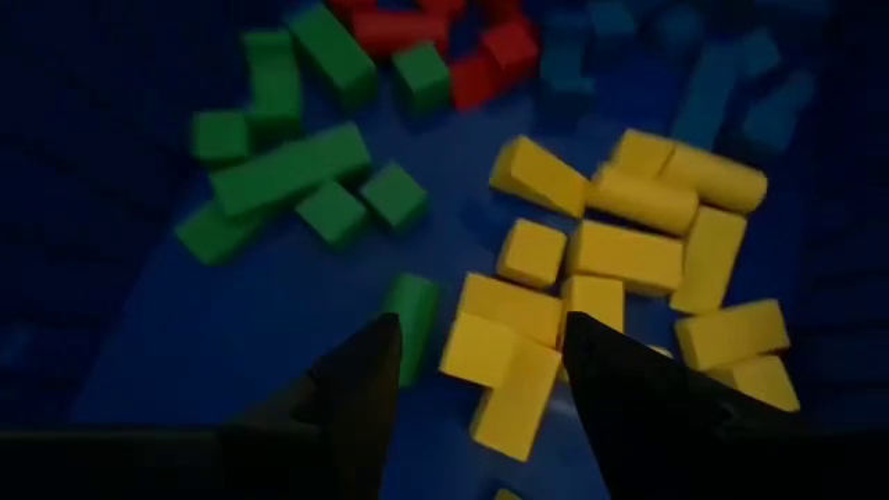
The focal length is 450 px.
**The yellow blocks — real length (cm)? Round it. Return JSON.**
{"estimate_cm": 6}

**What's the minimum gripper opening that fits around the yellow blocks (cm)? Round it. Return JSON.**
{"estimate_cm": 3}

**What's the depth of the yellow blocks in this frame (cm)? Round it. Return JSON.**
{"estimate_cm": 26}

